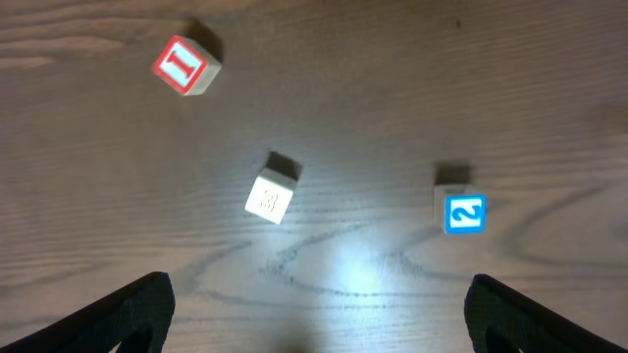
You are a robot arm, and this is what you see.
How far back from the lens is pixel 193,17 in cm? Roughly is fine. Answer in JSON. -> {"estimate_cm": 24}
Find the distance between pixel 193,17 and pixel 125,95. (in cm) Roughly is fine. Answer in JSON. -> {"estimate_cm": 9}
is pixel 226,77 closer than 60 cm to the camera
Answer in JSON. -> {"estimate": true}
How far away does pixel 85,258 sit from the point where this was shot in cm? Roughly is fine. Answer in JSON. -> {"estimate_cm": 30}
